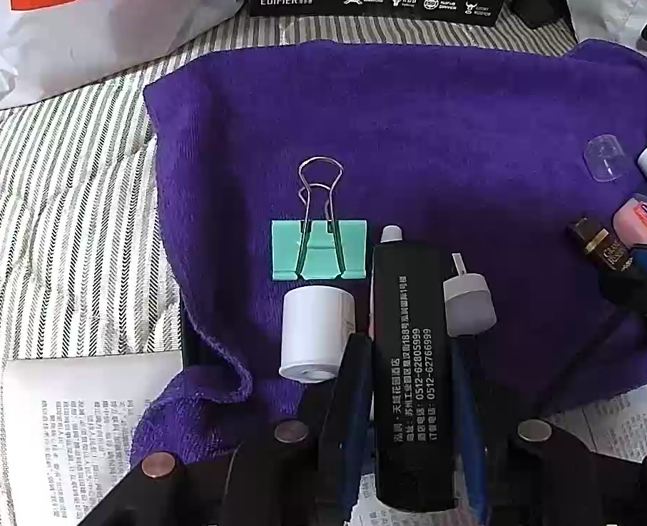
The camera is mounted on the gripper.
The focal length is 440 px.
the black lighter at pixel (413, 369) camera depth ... 11.3 cm
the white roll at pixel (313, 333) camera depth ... 15.8 cm
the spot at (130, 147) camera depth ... 23.8 cm
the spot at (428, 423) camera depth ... 10.7 cm
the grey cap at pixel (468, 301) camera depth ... 17.2 cm
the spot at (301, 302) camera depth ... 16.4 cm
